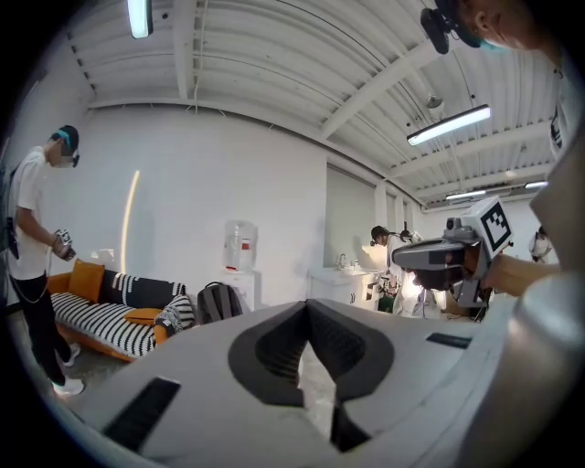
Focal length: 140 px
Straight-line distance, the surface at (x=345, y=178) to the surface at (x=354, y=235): 102.4 cm.
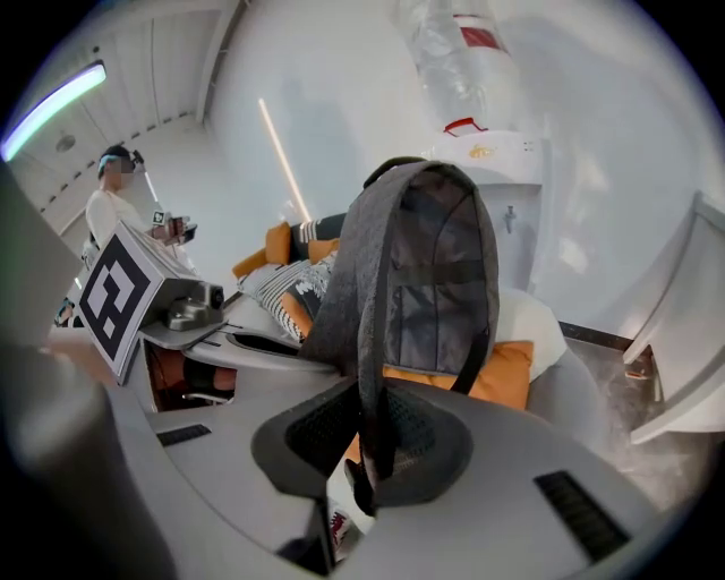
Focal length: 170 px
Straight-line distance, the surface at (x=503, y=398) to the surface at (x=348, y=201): 108.9 cm.
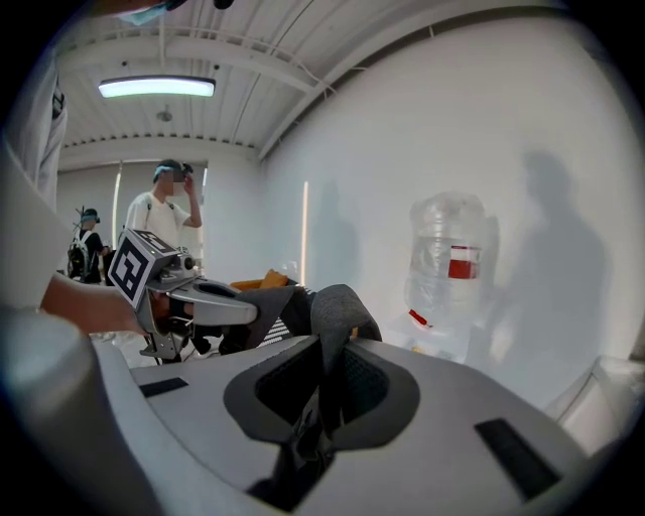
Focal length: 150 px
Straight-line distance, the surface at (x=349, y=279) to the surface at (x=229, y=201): 244.6 cm.
